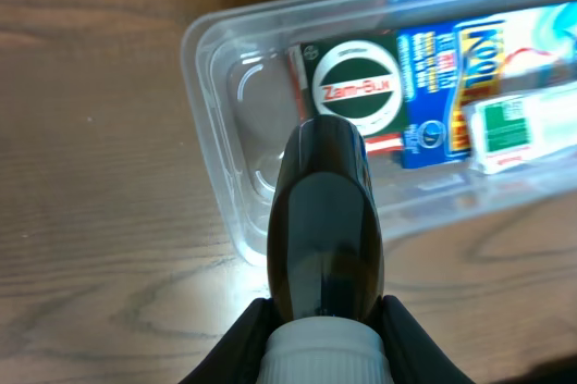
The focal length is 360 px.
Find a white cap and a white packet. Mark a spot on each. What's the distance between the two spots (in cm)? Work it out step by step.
White cap: pixel (324, 349), depth ~ 6.9 cm
White packet: pixel (527, 124), depth ~ 24.8 cm
Offset across the image ~ 16.7 cm
Depth offset = 24.8 - 6.9 = 17.9 cm
Straight-line distance = sqrt(offset across the image**2 + depth offset**2) = sqrt(16.7**2 + 17.9**2) = 24.5 cm
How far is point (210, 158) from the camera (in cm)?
27.1
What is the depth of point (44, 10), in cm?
23.2
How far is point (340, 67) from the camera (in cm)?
20.8
